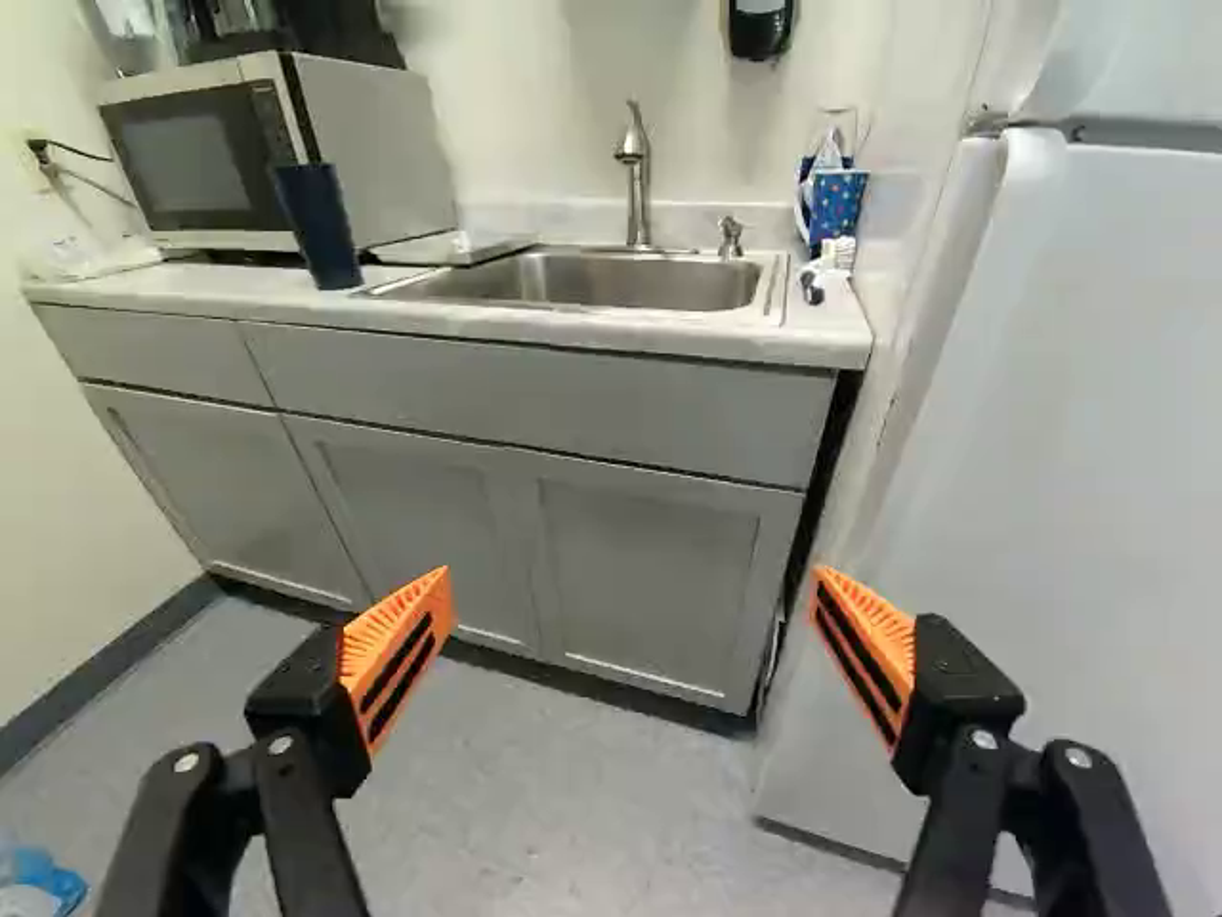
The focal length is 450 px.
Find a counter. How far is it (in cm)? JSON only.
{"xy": [182, 287], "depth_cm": 75.2}
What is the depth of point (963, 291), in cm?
29.3
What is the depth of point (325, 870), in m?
0.080
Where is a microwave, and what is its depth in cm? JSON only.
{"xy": [277, 155], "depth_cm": 71.8}
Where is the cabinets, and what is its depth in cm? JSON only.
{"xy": [422, 518], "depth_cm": 81.1}
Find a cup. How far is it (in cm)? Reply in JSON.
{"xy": [319, 230], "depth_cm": 64.1}
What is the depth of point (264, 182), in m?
0.755
